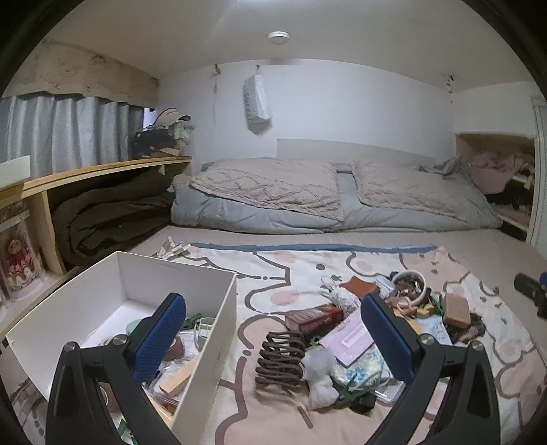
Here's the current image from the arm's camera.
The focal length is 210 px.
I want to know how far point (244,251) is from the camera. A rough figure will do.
Maybe 61 cm.
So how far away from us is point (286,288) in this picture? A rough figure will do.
I'd estimate 47 cm.
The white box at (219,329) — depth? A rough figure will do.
It's about 23 cm away.
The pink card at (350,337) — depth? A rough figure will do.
The pink card at (350,337) sits about 27 cm away.
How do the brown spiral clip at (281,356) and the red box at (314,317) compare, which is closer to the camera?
Should be the brown spiral clip.
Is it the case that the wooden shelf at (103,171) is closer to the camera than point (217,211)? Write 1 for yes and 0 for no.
1
